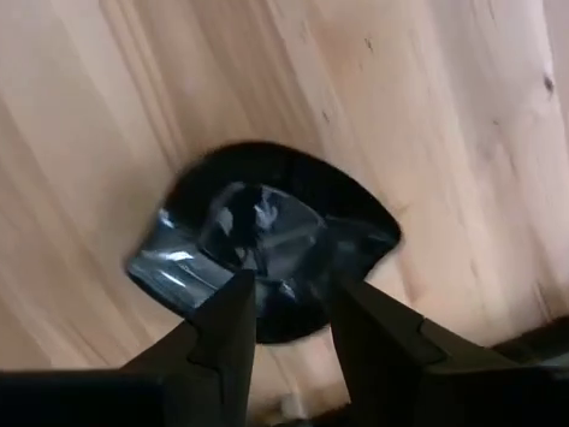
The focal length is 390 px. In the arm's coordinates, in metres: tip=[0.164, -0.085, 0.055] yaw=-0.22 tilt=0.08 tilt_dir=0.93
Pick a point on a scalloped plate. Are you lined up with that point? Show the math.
Scalloped plate: at (259, 254)
Going straight down, the gripper lands at: (279, 220)
Offset right in the image ≈ -0.009 m
Offset up in the image ≈ -0.015 m
Image right, in the arm's axes = (cos(yaw), sin(yaw)) = (cos(-0.22), sin(-0.22)) = (0.976, -0.218)
Image up, in the arm's axes = (-sin(yaw), cos(yaw)) = (0.218, 0.976)
Move = offset right × image right + offset up × image up = -0.009 × (0.976, -0.218) + (-0.015) × (0.218, 0.976) = (-0.012, -0.013) m
Goal = tip + move = (0.164, -0.085) + (-0.012, -0.013) = (0.152, -0.098) m
Length of the move = √((-0.012)² + (-0.013)²) = 0.018 m
Lined up (within 0.02 m)? 0.018 < 0.02, so yes
